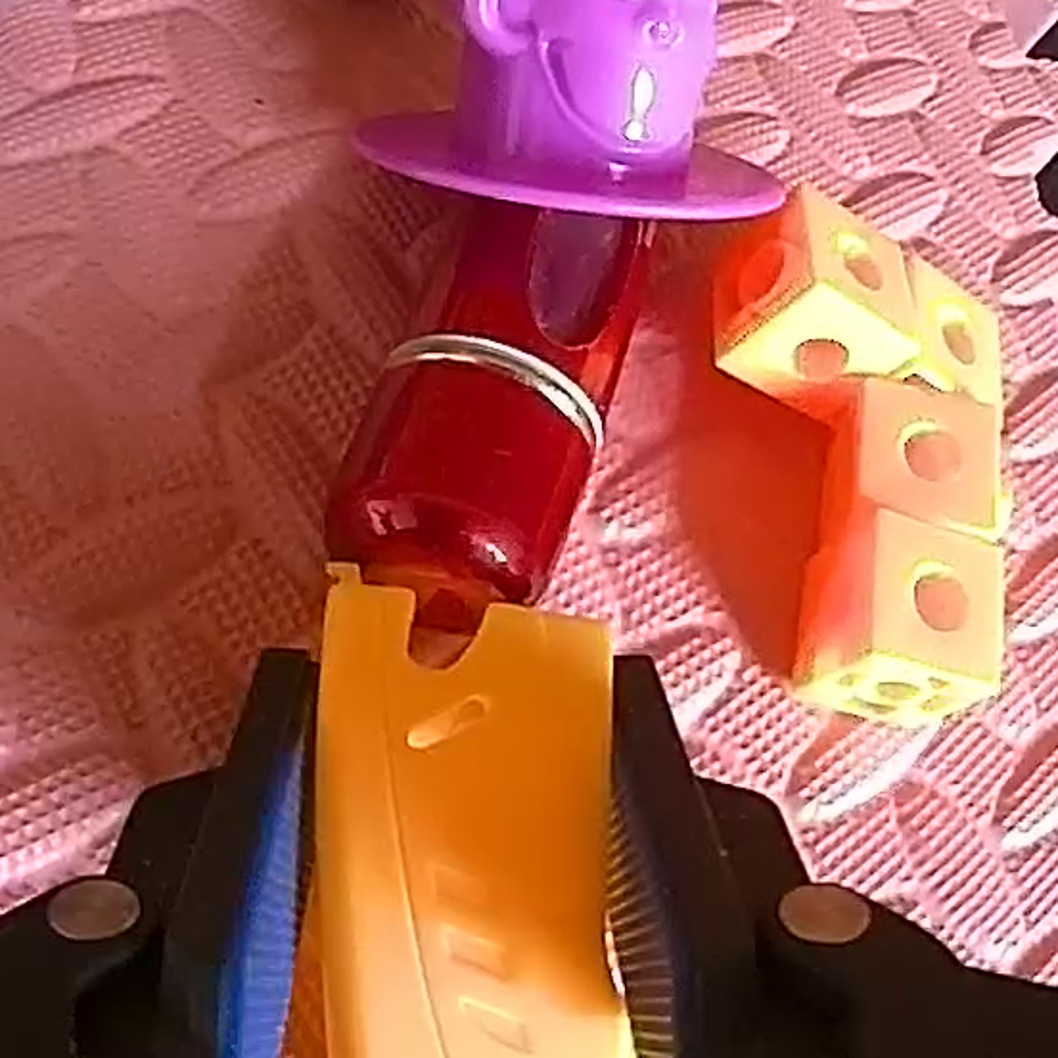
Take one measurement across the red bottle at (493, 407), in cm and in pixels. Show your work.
Physical size: about 2.5 cm
Opposite edges: (387, 364), (597, 449)
Size in the image = sqrt((597 - 387)^2 + (449 - 364)^2) = 227 px
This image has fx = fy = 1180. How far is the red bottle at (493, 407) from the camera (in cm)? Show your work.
Distance = focal length * physical size / size in the image = 1180 * 2.5 / 227 = 13.0 cm
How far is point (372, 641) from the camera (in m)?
0.11
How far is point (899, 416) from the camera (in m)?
0.14
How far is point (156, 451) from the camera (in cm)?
14.3
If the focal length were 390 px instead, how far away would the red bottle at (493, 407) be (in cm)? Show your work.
Distance = focal length * physical size / size in the image = 390 * 2.5 / 227 = 4.3 cm
